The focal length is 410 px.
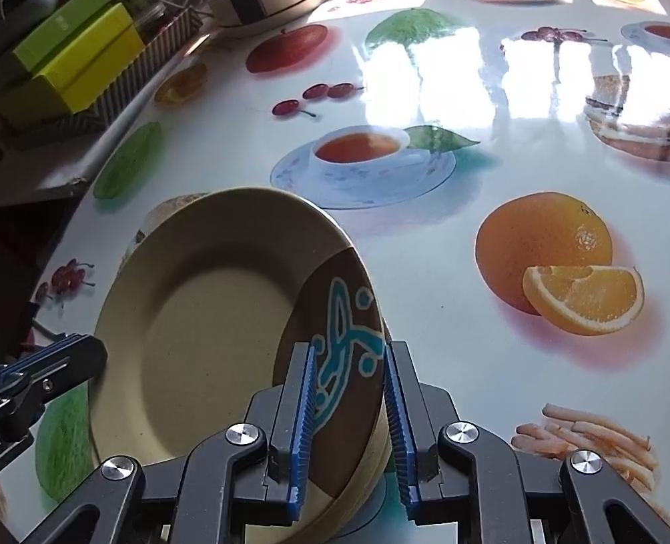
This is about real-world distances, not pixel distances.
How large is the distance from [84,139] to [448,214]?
441 mm

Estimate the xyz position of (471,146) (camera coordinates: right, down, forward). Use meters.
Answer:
(0.075, -0.069, 0.209)

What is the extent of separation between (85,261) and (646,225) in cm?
36.4

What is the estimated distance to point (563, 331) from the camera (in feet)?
0.48

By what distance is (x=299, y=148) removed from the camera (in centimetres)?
25.4

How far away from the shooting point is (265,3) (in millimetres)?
354

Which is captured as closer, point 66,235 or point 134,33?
point 66,235

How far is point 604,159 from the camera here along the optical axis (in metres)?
0.18

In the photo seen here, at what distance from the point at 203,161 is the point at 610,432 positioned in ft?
0.96

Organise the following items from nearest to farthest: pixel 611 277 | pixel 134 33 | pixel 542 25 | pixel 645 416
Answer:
1. pixel 645 416
2. pixel 611 277
3. pixel 542 25
4. pixel 134 33

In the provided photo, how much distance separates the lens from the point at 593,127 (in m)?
0.19

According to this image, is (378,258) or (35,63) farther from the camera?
(35,63)

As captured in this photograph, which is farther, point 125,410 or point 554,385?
point 125,410

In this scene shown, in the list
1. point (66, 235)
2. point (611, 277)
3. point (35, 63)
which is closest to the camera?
point (611, 277)

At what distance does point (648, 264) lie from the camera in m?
0.14

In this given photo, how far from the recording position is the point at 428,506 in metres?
0.07

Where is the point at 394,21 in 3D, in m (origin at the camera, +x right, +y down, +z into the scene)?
(0.052, -0.219, 0.310)

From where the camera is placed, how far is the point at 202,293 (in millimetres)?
172

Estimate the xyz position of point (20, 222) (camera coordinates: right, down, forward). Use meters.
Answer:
(-0.772, -0.108, 0.783)

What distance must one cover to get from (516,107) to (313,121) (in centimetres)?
13.3

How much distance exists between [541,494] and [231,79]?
378 millimetres

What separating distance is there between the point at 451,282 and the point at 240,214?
95 millimetres

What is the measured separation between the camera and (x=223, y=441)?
0.08m
